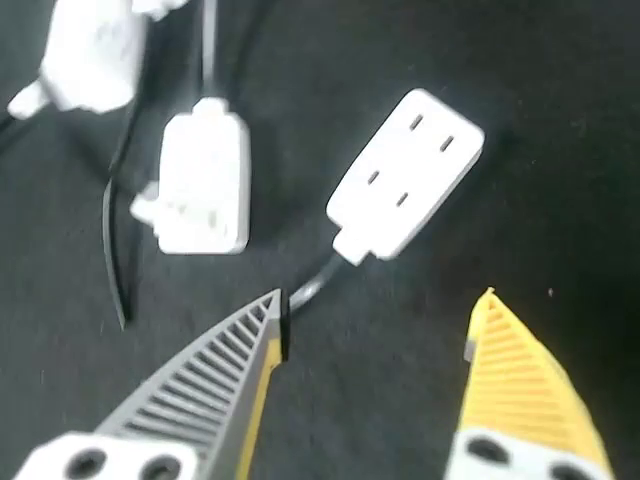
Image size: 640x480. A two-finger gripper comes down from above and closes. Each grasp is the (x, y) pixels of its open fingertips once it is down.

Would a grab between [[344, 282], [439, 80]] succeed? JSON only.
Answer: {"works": true}

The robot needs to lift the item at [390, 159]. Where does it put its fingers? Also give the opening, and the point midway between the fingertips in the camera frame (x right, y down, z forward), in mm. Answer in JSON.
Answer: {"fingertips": [[341, 145], [459, 237]], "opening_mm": 53, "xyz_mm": [31, -16, 161]}

